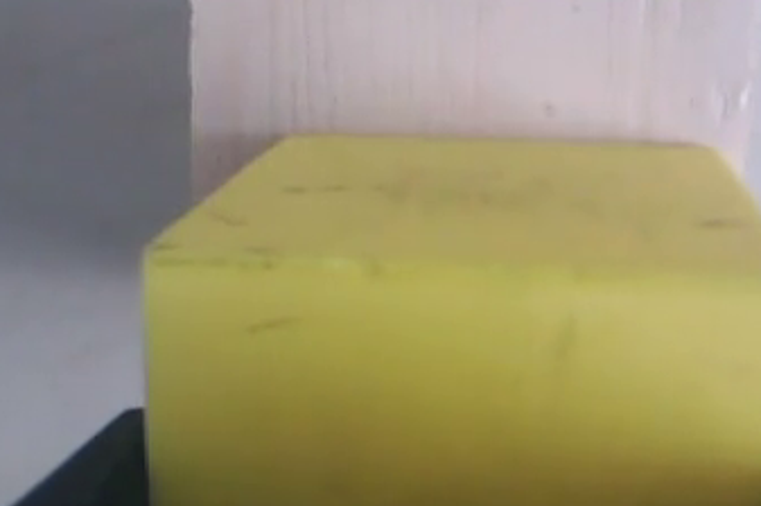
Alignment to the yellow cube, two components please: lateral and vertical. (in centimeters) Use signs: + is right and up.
(0.0, 2.5)
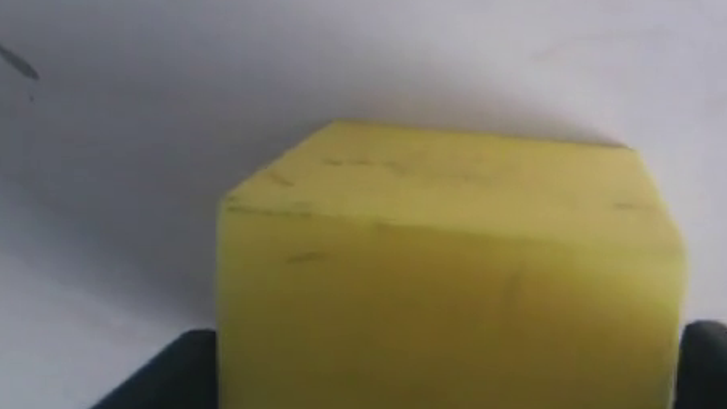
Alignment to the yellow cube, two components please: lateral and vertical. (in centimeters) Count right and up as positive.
(-0.1, 2.0)
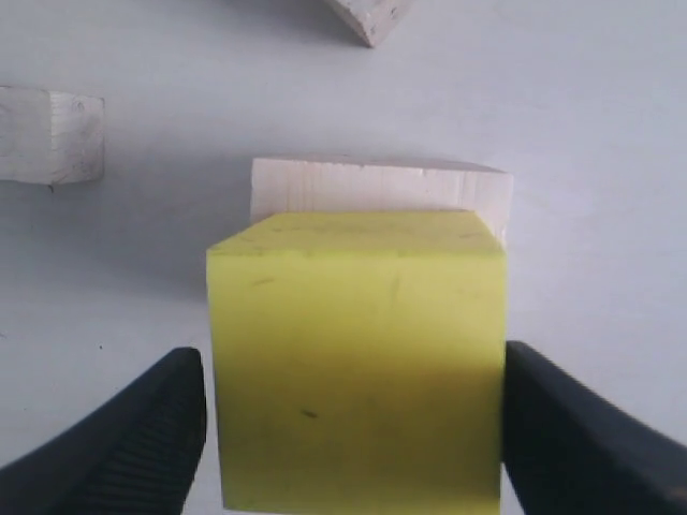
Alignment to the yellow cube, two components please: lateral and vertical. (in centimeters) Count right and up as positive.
(0.1, 2.4)
